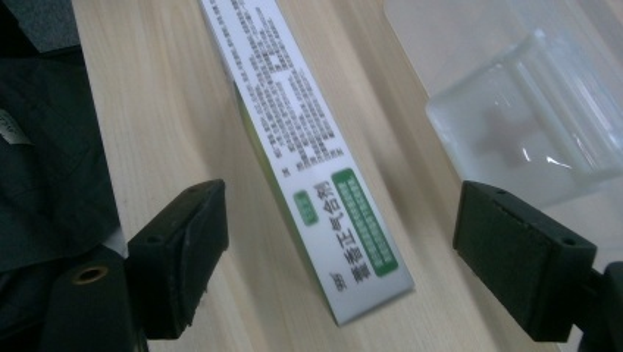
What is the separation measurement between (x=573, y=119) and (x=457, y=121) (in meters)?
0.045

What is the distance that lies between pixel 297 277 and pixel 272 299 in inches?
0.73

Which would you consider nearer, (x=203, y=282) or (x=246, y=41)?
(x=203, y=282)

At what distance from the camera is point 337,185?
0.100m

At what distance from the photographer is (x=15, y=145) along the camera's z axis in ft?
0.823

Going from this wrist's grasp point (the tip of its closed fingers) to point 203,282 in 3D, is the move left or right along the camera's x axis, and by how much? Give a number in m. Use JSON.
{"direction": "left", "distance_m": 0.036}

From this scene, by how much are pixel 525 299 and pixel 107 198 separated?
29.1 cm

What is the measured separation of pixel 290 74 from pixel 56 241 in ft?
0.790

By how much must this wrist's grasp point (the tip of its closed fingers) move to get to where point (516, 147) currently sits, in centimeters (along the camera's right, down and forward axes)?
(8.1, -1.9, 2.6)

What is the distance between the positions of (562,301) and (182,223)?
0.084 metres

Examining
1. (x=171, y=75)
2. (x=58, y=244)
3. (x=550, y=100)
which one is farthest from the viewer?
(x=58, y=244)

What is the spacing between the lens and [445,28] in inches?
9.52

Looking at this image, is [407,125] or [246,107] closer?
[246,107]

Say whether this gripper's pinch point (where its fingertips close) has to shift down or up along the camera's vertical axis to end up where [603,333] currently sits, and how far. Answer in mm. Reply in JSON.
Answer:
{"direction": "down", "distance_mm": 23}

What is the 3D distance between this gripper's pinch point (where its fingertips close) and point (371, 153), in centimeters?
10.4

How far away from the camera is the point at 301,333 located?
0.581 ft

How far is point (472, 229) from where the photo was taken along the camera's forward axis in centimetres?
9.4

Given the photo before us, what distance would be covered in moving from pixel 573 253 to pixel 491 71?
0.102 meters

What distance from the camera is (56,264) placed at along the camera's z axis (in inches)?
9.30

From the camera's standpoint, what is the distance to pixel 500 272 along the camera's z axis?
0.081 m

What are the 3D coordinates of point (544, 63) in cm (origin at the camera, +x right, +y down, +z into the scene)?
(9.0, -4.3, 12.2)

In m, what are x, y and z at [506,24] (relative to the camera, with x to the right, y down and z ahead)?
(0.152, -0.119, 0.247)

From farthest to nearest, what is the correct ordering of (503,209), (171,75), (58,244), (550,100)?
(58,244) → (171,75) → (550,100) → (503,209)

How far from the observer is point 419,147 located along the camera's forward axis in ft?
0.700

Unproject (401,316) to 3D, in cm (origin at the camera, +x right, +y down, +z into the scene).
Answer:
(5.3, 8.1, 18.4)

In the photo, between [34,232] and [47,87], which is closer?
[34,232]

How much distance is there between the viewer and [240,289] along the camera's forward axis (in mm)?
181
